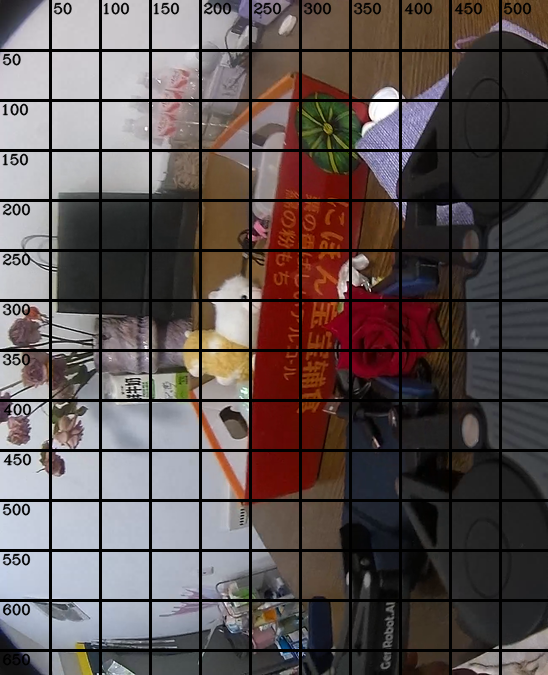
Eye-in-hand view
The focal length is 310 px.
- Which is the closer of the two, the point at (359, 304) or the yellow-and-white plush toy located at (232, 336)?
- the point at (359, 304)
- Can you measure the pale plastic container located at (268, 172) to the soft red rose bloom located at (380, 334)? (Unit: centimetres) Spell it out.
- sixteen centimetres
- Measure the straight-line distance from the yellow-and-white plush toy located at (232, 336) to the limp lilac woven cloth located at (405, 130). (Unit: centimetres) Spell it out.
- twenty-six centimetres
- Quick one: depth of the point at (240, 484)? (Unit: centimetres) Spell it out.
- twenty-five centimetres
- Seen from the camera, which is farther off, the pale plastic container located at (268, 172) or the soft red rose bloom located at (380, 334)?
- the pale plastic container
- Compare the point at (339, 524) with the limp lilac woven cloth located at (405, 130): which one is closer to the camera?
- the limp lilac woven cloth located at (405, 130)
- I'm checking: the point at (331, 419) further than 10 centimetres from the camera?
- yes
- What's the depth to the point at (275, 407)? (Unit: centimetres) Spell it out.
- twenty-two centimetres
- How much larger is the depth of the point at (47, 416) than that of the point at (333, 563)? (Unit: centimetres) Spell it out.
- thirty-eight centimetres
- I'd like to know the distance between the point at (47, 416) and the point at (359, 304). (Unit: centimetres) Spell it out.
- ninety-two centimetres
